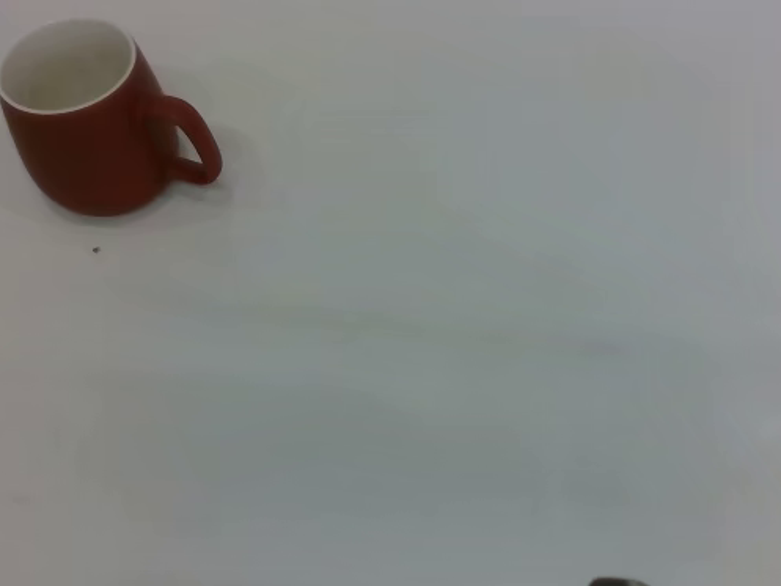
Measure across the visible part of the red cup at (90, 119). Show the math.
True size ≈ 9.3 cm
Endpoints: (16, 149), (160, 91)
Size in the image = √((160 − 16)² + (149 − 91)²) = 155 px
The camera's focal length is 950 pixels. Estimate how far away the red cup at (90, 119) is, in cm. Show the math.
Depth = focal length × true size ÷ size in the image = 950 × 9.3 ÷ 155 = 57.0 cm
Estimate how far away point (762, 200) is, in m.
0.59
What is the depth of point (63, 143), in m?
0.54
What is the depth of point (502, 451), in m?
0.52
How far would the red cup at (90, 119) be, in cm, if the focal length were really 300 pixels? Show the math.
Depth = focal length × true size ÷ size in the image = 300 × 9.3 ÷ 155 = 18.0 cm
